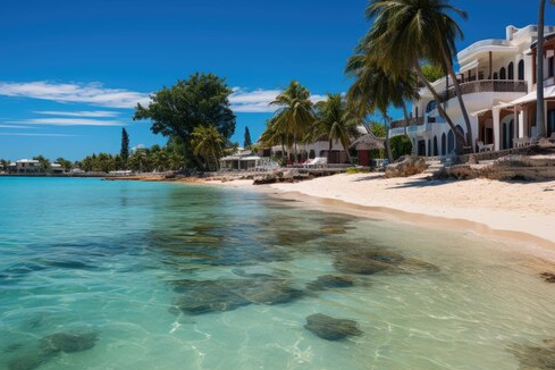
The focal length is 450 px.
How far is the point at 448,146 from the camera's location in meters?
36.5

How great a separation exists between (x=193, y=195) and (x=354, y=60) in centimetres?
1831

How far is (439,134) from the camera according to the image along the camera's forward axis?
3746 centimetres

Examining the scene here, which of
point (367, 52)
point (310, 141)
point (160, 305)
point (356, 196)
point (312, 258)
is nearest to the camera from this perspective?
point (160, 305)

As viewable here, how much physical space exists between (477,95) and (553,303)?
25.5 meters

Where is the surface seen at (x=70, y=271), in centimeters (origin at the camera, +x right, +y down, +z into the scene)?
(-421, 178, 921)

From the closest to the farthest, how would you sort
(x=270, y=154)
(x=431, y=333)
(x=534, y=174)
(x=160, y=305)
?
(x=431, y=333), (x=160, y=305), (x=534, y=174), (x=270, y=154)

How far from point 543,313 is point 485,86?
26.1m

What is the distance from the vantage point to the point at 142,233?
15.0m

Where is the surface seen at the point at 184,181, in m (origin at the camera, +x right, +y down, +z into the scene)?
(-15.32, -0.63, 74.11)

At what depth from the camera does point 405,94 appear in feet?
116

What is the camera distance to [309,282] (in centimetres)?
804

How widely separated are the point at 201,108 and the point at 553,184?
66.3 meters

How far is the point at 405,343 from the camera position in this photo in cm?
516

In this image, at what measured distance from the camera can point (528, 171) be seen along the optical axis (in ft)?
57.9

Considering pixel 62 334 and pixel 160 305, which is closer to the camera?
pixel 62 334

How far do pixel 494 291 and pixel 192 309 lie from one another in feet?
15.6

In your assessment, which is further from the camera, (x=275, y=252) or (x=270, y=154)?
(x=270, y=154)

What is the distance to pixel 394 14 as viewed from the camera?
25.7 metres

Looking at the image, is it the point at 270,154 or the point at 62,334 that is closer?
the point at 62,334

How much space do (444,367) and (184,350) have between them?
2.89 m

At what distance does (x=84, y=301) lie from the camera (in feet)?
23.4

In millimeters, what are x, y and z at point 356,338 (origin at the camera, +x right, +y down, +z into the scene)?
(967, 1870, 5344)
